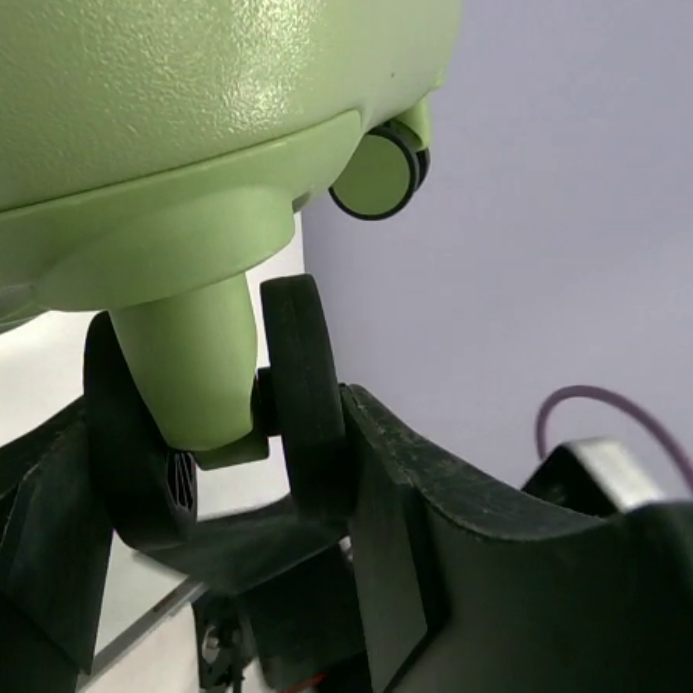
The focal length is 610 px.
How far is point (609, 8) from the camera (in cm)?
69.2
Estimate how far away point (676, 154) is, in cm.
66.5
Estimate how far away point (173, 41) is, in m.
0.065
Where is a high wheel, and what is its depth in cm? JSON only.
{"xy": [300, 389], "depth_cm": 11.4}
